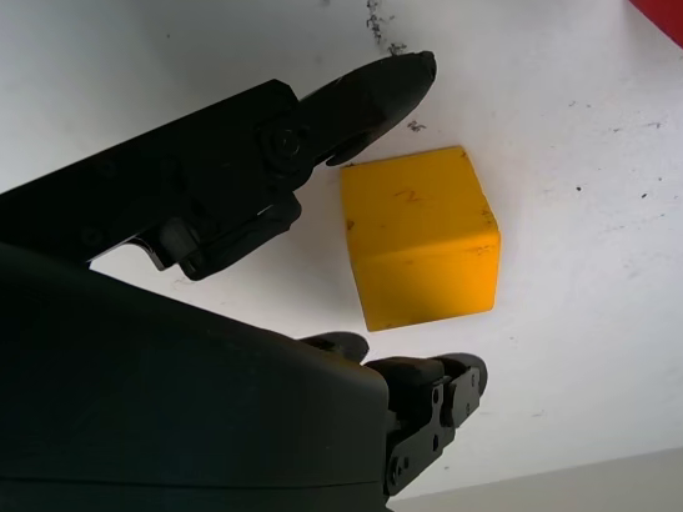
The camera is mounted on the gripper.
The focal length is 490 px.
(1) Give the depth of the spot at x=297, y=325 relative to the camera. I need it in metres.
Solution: 0.271 metres
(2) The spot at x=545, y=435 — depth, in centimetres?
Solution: 46.0 centimetres
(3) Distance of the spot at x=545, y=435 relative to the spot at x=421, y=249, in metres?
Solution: 0.386 metres
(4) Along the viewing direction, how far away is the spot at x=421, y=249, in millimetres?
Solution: 157 millimetres
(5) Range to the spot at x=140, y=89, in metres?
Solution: 0.155 metres
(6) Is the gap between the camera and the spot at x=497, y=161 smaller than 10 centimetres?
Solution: No
